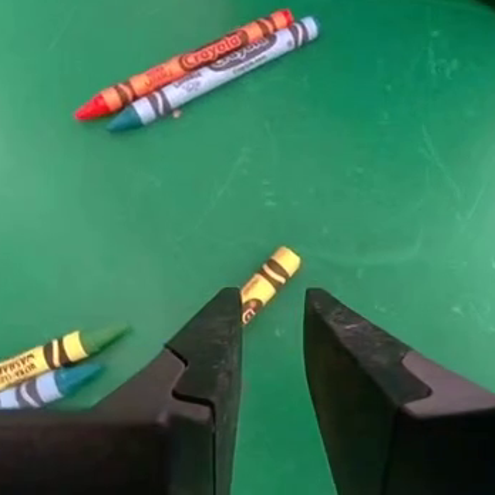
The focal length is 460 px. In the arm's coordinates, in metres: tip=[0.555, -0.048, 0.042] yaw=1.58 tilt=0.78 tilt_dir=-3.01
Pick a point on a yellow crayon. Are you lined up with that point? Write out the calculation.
Yellow crayon: at (270, 276)
Where the gripper would land, going straight down: (285, 342)
Offset right in the image: about -0.004 m
Offset up in the image: about 0.019 m
Image right, in the arm's axes = (cos(yaw), sin(yaw)) = (cos(1.58), sin(1.58)) = (-0.009, 1.000)
Image up, in the arm's axes = (-sin(yaw), cos(yaw)) = (-1.000, -0.009)
Move = offset right * image right + offset up * image up = -0.004 * (-0.009, 1.000) + 0.019 * (-1.000, -0.009) = (-0.019, -0.004) m
New position = tip + move = (0.555, -0.048) + (-0.019, -0.004) = (0.536, -0.052) m
Distance to move = sqrt((-0.019)^2 + (-0.004)^2) = 0.019 m
Lined up (within 0.02 m)? 0.019 < 0.02, so yes
